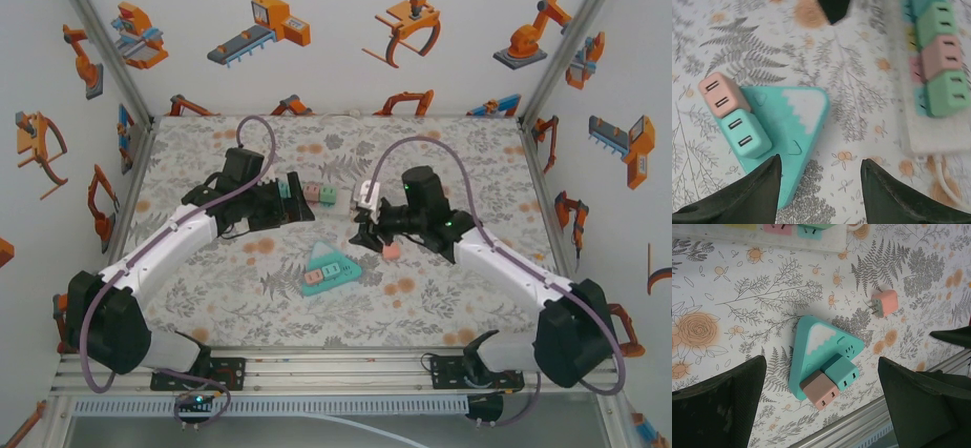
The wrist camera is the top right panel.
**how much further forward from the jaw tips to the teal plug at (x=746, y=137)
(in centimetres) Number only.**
6.0

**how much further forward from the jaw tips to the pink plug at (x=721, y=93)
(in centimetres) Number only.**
9.4

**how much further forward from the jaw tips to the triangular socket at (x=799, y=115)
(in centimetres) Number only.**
10.6

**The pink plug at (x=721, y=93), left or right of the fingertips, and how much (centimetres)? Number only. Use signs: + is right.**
-9.0

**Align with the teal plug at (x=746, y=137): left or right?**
left

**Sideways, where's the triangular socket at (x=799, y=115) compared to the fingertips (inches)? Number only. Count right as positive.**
-0.9

